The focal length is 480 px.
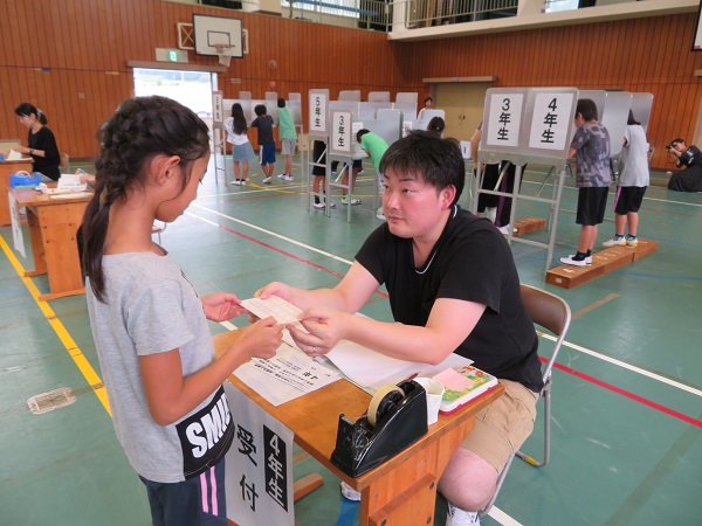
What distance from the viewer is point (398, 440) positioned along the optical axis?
103 centimetres

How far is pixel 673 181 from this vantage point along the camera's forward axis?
9.80 meters

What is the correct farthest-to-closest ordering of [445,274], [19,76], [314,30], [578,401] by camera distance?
[314,30] → [19,76] → [578,401] → [445,274]

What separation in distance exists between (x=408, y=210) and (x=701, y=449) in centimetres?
204

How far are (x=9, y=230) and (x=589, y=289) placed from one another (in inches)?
263

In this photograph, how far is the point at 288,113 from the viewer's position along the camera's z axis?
32.7ft

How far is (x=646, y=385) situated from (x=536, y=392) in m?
1.58

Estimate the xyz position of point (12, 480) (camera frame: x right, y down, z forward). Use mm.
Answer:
(-1464, 943, 2064)

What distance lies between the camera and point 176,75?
45.8 feet

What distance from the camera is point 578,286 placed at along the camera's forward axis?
454cm

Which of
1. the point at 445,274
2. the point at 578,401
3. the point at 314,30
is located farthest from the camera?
the point at 314,30

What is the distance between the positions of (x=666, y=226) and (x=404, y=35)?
12617 mm

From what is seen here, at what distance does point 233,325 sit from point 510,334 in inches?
98.8

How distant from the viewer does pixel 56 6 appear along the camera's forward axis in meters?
11.5

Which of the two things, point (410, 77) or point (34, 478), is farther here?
point (410, 77)

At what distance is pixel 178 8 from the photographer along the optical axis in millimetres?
13203

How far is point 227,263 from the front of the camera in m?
4.91

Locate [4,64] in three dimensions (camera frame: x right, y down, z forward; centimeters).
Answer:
(-807, -462, 1112)

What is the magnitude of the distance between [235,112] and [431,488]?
8879 mm

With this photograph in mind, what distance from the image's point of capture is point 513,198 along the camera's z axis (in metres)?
5.02

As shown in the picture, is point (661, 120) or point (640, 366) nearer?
point (640, 366)

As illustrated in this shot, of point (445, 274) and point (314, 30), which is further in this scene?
point (314, 30)

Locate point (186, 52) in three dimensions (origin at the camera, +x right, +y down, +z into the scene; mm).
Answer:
(-4651, -5975, 13516)
